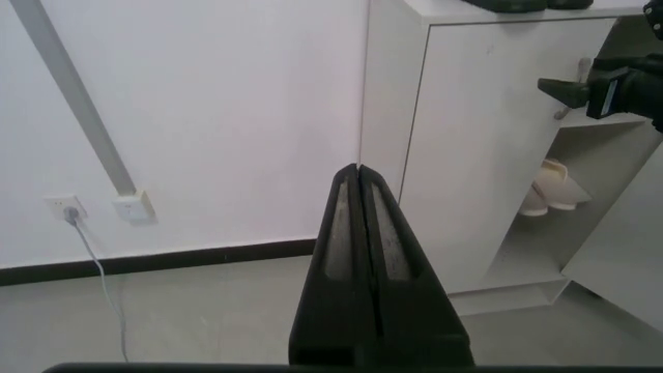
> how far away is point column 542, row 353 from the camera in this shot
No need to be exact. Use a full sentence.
The camera sees point column 542, row 353 at a depth of 71 centimeters.
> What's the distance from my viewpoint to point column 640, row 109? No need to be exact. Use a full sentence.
From the lens, point column 640, row 109 is about 27 centimeters away.
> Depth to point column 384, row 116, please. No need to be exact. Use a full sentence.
Point column 384, row 116 sits 48 centimeters from the camera.
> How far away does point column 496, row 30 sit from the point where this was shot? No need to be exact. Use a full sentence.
Looking through the camera, point column 496, row 30 is about 33 centimeters away.
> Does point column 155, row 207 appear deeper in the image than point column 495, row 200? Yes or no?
Yes
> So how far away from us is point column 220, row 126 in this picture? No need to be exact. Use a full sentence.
Judging by eye, point column 220, row 126 is 60 centimeters from the camera.
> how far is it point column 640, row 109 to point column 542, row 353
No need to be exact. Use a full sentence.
In the real scene, point column 640, row 109 and point column 542, row 353 are separated by 63 centimeters, point to point.
